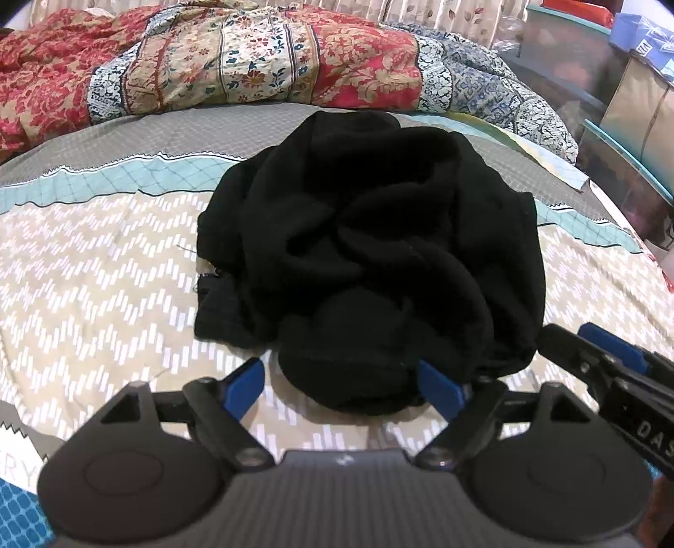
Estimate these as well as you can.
How far away from the viewer does point (252, 347) sit?
About 198mm.
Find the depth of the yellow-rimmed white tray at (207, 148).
Yellow-rimmed white tray not visible.
